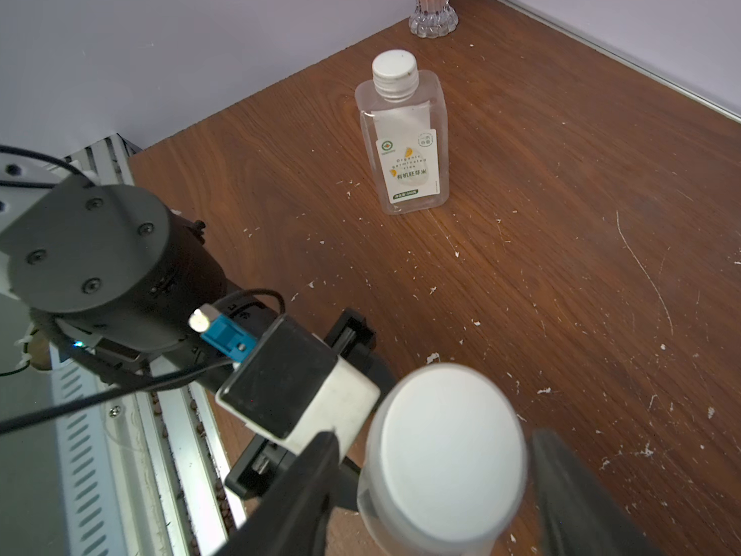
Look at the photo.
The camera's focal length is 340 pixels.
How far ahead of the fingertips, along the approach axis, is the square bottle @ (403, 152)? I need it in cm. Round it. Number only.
28
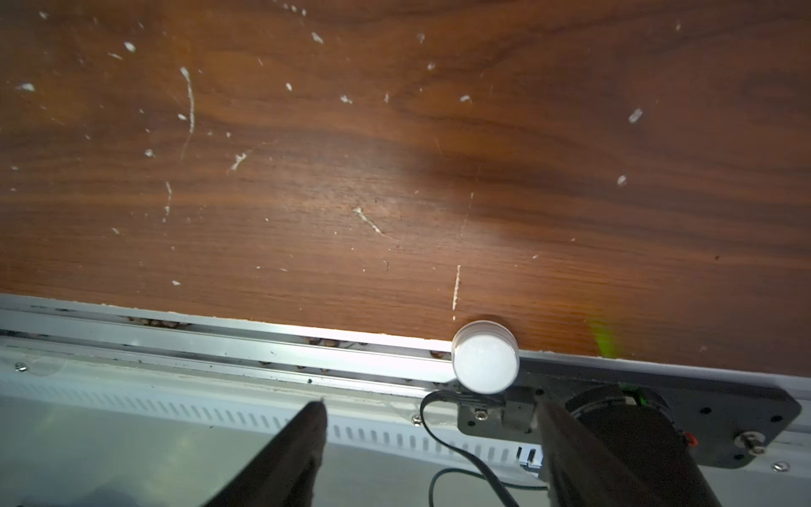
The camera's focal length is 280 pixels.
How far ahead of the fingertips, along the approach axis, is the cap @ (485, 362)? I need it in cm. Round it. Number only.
6
